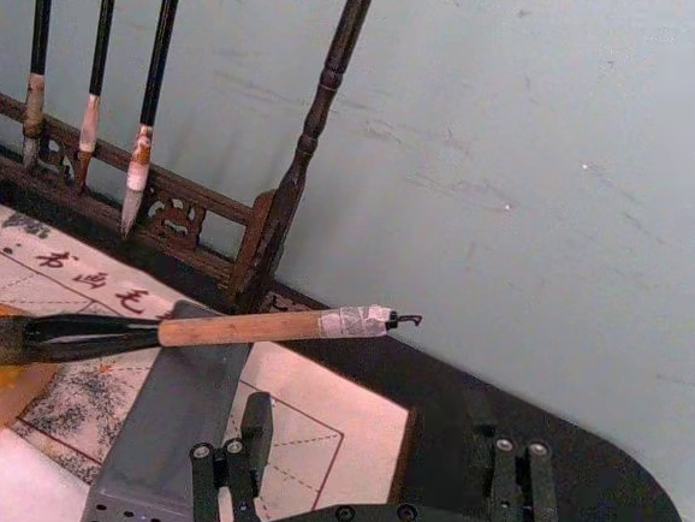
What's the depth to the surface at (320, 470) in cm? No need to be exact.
About 29 cm.

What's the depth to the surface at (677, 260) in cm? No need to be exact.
About 36 cm.

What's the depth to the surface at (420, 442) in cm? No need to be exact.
About 34 cm.

